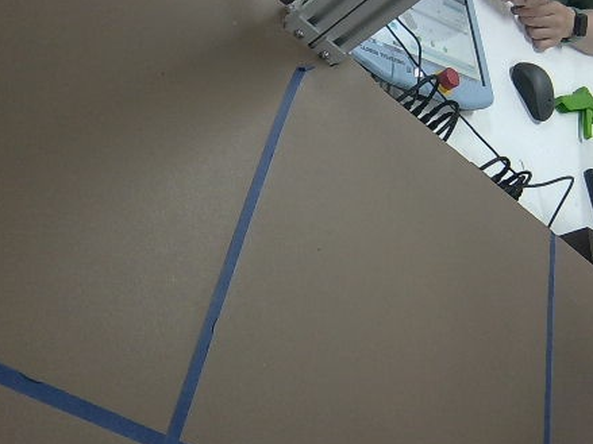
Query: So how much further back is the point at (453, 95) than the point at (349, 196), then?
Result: 30.0 cm.
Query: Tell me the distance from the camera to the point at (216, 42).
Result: 52.4 cm.
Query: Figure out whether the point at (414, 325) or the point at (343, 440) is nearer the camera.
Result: The point at (343, 440).
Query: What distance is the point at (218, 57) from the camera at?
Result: 52.0 cm.
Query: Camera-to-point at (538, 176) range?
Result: 101.2 cm.
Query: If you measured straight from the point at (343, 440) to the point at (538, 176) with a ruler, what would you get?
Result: 68.0 cm.
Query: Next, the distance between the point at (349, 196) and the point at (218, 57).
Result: 16.8 cm.
